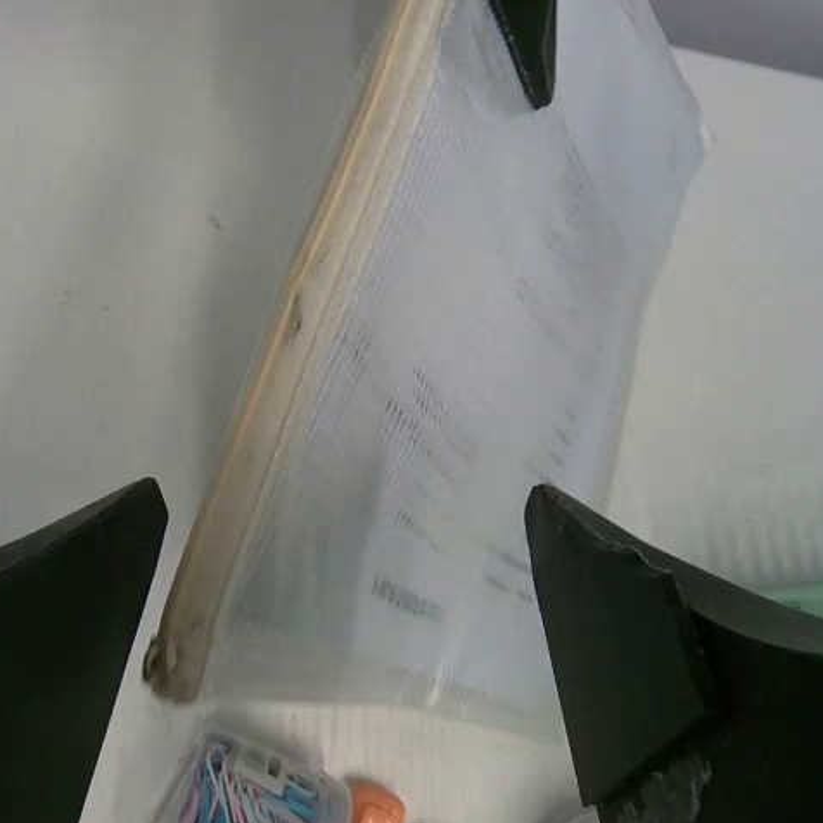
Q: The orange highlighter at <369, 799> closer than 10 cm to the fingertips?
A: No
